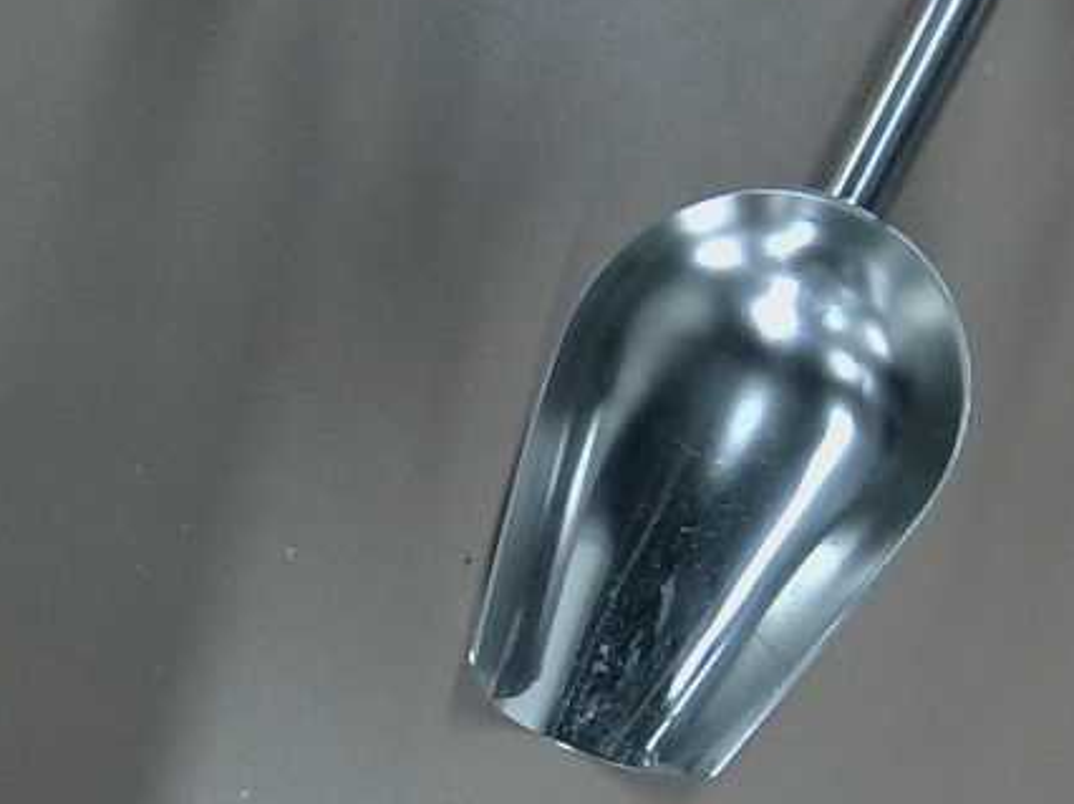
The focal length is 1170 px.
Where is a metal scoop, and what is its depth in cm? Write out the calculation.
Pixel: (755, 407)
Opposite edges: (595, 280), (963, 418)
Apparent size = √((963 - 595)² + (418 - 280)²) = 393 px
Physical size ≈ 9.1 cm
Depth = focal length × physical size / apparent size = 1170 × 9.1 / 393 = 27.1 cm
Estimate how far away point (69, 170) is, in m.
0.288
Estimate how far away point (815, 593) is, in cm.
28.4
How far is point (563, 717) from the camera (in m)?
0.301
